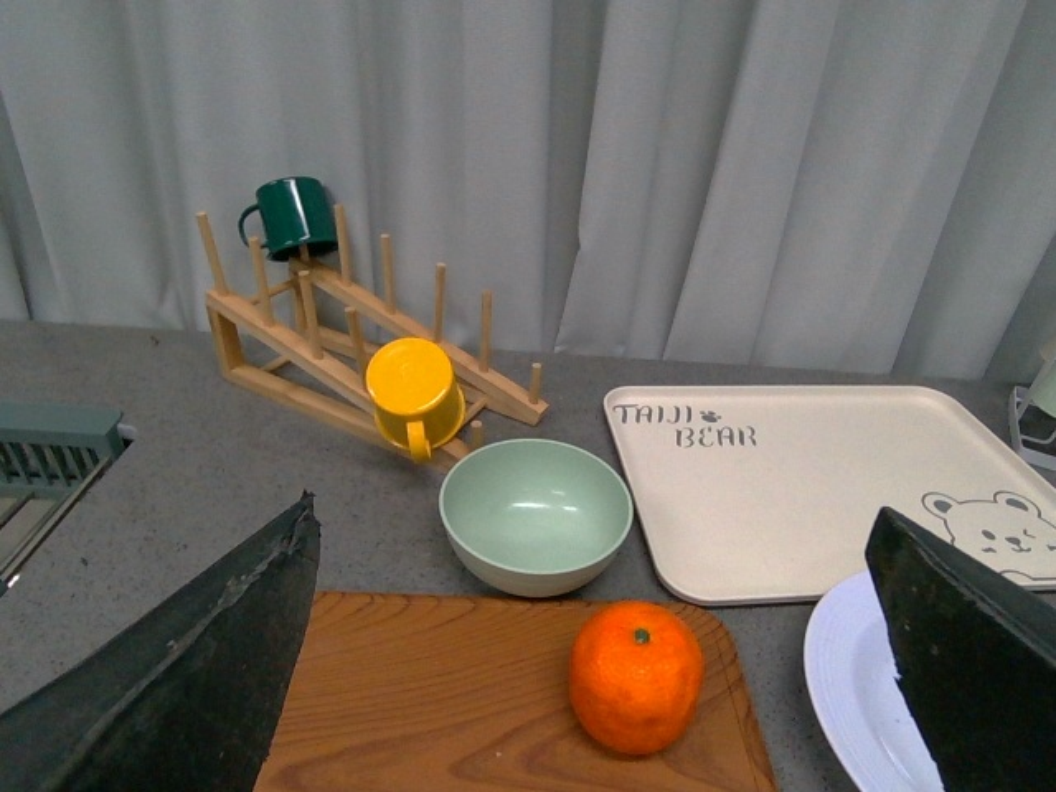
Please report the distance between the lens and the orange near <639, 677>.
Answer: Close to 0.328 m.
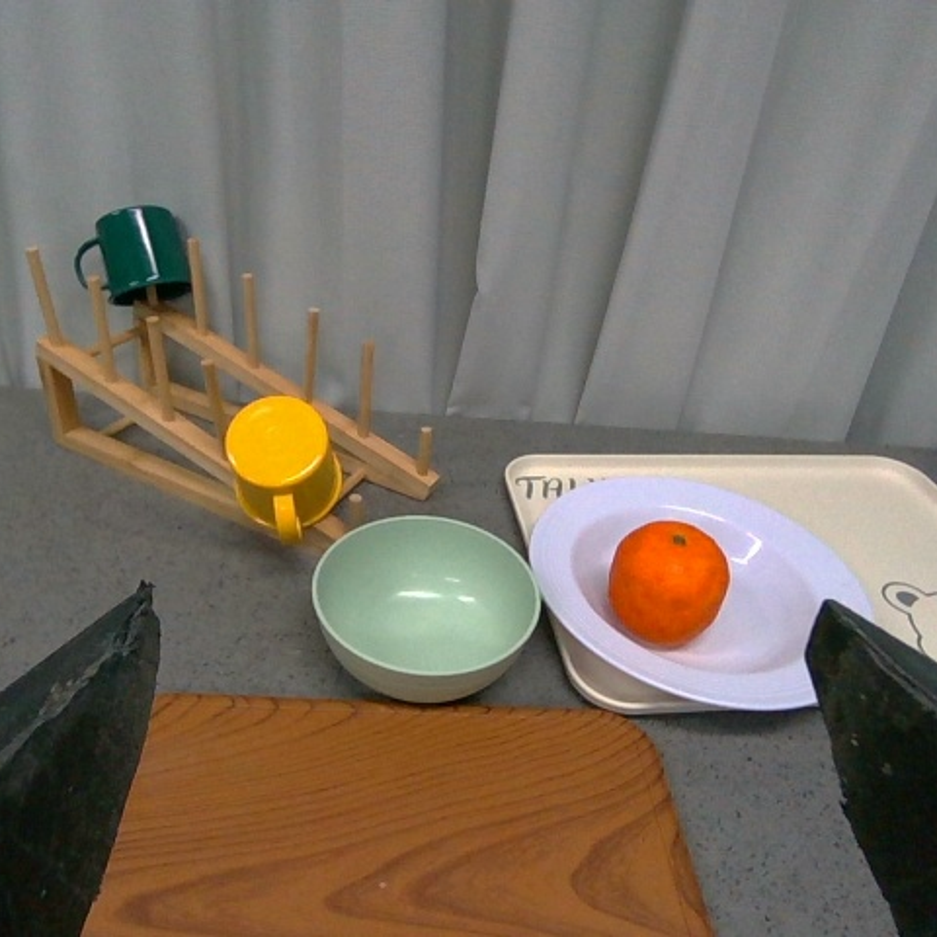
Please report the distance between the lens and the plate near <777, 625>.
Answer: Close to 0.528 m.
